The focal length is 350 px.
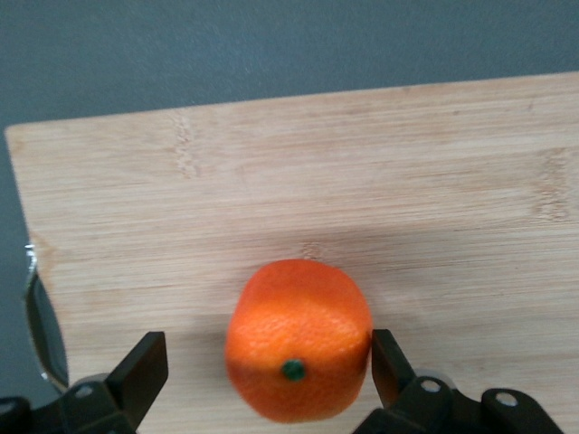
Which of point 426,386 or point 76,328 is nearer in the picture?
point 426,386

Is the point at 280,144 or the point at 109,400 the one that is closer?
the point at 109,400

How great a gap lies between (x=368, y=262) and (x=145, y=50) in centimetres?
16.1

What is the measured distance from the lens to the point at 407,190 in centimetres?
17.8

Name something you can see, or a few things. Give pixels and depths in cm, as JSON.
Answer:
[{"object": "orange", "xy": [298, 339], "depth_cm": 13.5}]

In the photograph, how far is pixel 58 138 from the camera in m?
0.18

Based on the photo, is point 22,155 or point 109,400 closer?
point 109,400

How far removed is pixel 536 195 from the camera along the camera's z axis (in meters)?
0.18

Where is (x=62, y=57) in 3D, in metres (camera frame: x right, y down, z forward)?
(-0.121, -0.086, 0.183)

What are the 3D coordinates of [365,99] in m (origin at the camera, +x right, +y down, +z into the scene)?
(0.036, -0.060, 0.171)

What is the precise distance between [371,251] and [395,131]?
6.2 centimetres

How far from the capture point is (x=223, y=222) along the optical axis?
0.18 meters

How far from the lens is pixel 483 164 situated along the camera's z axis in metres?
0.17

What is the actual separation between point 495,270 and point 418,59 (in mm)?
118

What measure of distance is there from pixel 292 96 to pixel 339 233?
0.08 m

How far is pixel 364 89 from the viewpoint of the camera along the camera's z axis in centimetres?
18.1

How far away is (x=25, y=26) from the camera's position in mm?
180

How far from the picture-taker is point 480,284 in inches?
7.34
